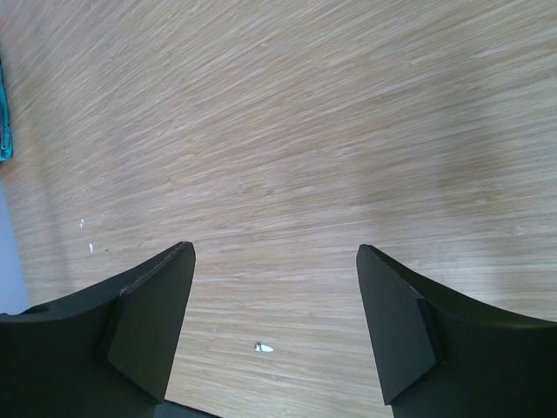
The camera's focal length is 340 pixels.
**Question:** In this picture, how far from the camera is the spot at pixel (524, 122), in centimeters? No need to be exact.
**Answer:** Maybe 19 centimeters.

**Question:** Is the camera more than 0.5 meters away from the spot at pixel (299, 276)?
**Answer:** No

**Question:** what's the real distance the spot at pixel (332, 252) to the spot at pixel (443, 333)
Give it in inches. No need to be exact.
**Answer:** 8 inches

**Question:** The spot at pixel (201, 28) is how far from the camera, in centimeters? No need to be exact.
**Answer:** 33 centimeters or so.

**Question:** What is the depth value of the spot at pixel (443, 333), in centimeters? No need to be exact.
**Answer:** 7 centimeters from the camera.

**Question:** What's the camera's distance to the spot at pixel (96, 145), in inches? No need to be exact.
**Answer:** Looks like 19 inches.

